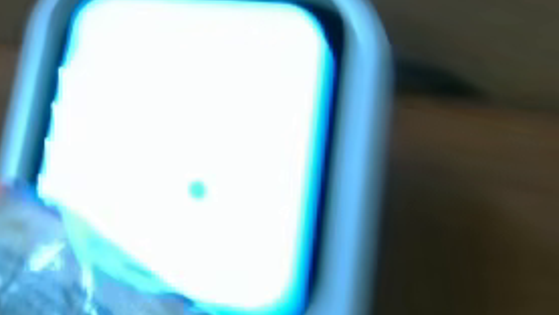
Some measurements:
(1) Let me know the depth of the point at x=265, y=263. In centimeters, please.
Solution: Approximately 14.5 cm
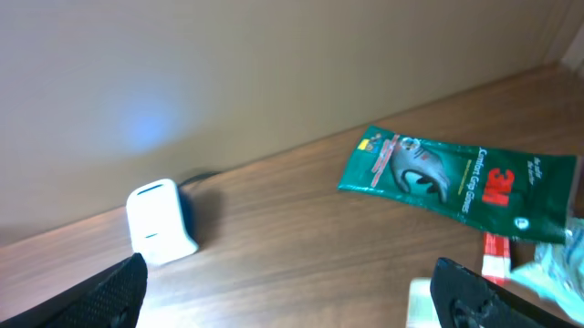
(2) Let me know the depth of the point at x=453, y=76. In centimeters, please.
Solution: Approximately 50.4 cm
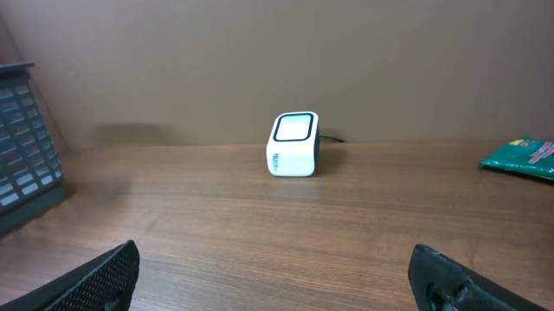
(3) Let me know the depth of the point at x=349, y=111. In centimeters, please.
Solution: Approximately 59.8 cm
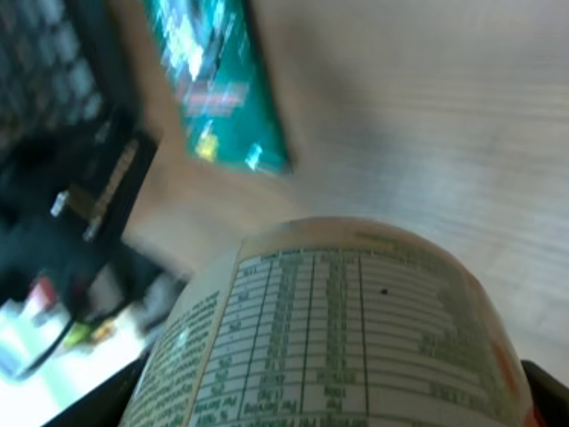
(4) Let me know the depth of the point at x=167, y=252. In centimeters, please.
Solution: Approximately 73.4 cm
